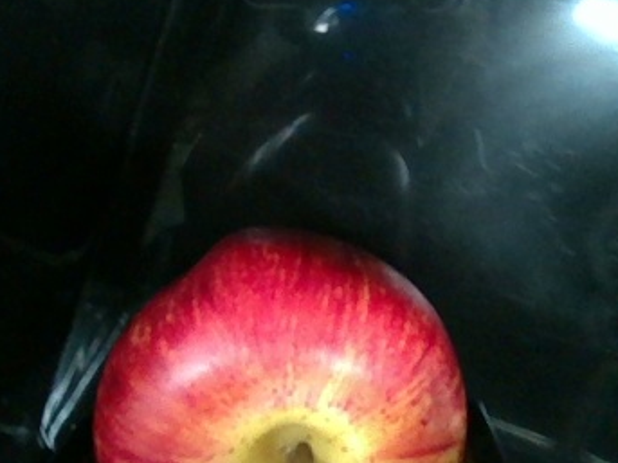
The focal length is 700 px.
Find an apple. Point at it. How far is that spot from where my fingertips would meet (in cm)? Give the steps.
Where the fingertips would meet: at (289, 450), depth ≈ 16.4 cm
Apple: at (281, 413), depth ≈ 11.8 cm
Ahead = object depth - fingertip depth = 11.8 - 16.4 = -4.6 cm
Right of the fingertips ≈ 0.2 cm
Down from the fingertips ≈ -2.4 cm
Total distance = sqrt(ahead^2 + right^2 + down^2) = sqrt((-4.6)^2 + 0.2^2 + (-2.4)^2) = 5.2 cm
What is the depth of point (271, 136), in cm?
18.7
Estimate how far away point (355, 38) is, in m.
0.18
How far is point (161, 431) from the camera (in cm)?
11.6
